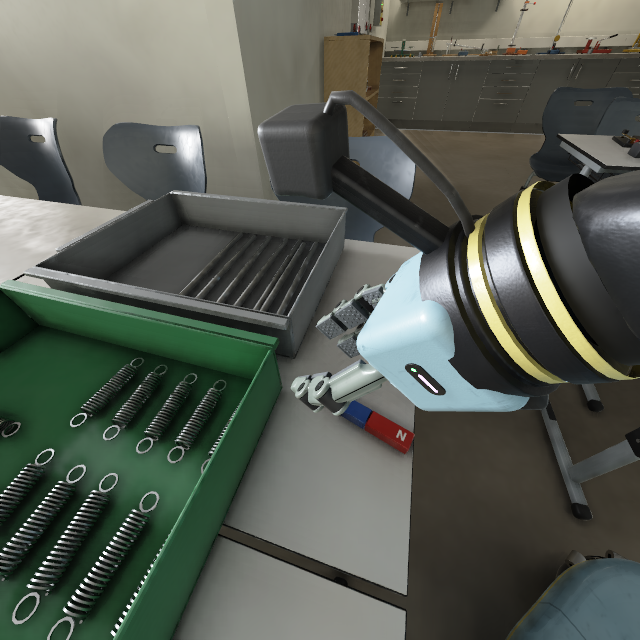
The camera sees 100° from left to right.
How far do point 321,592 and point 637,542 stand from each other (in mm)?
1110

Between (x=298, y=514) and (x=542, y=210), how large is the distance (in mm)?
260

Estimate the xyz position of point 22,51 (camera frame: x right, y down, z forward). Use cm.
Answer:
(-145.9, -131.7, 130.2)

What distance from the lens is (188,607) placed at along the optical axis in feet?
0.618

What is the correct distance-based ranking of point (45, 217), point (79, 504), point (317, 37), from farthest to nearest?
point (317, 37) → point (45, 217) → point (79, 504)

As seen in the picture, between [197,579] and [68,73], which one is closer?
[197,579]

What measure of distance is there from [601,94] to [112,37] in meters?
2.689

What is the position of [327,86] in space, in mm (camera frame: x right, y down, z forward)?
(57, -1761, 2002)

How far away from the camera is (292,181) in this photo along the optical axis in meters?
0.094

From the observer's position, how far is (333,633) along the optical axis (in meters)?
0.179

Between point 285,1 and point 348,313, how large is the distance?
193.2 cm

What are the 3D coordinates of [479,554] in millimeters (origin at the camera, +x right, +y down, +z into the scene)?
(433, 636, 720)

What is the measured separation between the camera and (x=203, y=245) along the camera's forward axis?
0.541m

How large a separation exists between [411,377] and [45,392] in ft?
1.350

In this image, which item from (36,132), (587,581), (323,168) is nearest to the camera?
(323,168)

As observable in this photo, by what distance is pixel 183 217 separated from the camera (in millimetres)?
593

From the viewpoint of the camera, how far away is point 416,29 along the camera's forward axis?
4193 millimetres

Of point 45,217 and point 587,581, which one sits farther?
point 45,217

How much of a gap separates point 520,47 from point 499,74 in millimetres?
415

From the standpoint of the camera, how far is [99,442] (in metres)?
0.266

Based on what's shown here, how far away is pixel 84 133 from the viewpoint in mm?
1511

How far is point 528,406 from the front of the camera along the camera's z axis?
110 mm

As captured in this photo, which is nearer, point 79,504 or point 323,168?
point 323,168
